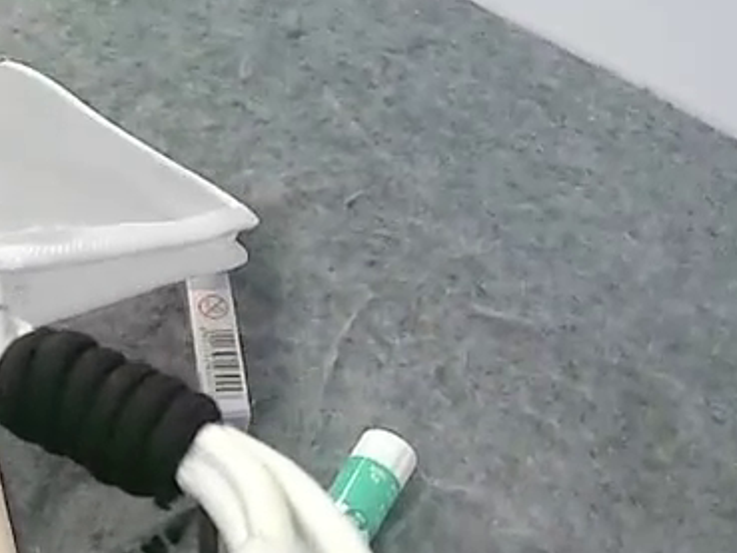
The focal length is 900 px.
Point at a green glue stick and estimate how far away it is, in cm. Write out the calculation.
Pixel: (380, 466)
Opposite edges: (342, 465), (396, 496)
Size in the image = √((396 − 342)² + (496 − 465)²) = 62 px
True size ≈ 1.9 cm
Distance from the camera = focal length × true size ÷ size in the image = 900 × 1.9 ÷ 62 = 27.6 cm
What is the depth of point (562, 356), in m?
0.339
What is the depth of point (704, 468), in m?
0.321
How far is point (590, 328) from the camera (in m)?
0.349
